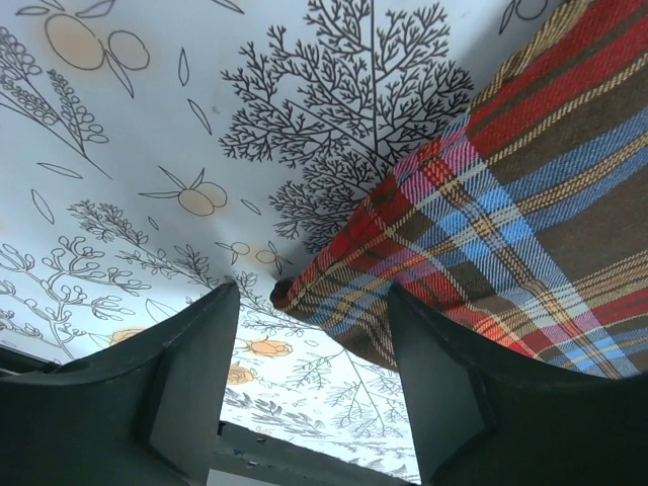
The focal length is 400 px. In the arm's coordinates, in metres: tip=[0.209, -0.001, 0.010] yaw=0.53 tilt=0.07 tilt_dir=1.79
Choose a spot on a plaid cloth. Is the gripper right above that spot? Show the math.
Plaid cloth: pixel (509, 223)
Going straight down, the gripper lands at: (312, 294)
Offset right in the picture ≈ 0.054 m
Offset up in the picture ≈ 0.047 m
Picture right, in the arm's axes = (cos(yaw), sin(yaw)) = (cos(0.53), sin(0.53)) = (0.863, 0.506)
Picture up, in the arm's axes = (-sin(yaw), cos(yaw)) = (-0.506, 0.863)
Move = offset right × picture right + offset up × picture up = 0.054 × (0.863, 0.506) + 0.047 × (-0.506, 0.863) = (0.023, 0.068) m
Target = tip + move = (0.209, -0.001) + (0.023, 0.068) = (0.232, 0.067) m
Length of the move = √(0.023² + 0.068²) = 0.072 m
Lined up (within 0.02 m)? 0.072 ≥ 0.02, so no
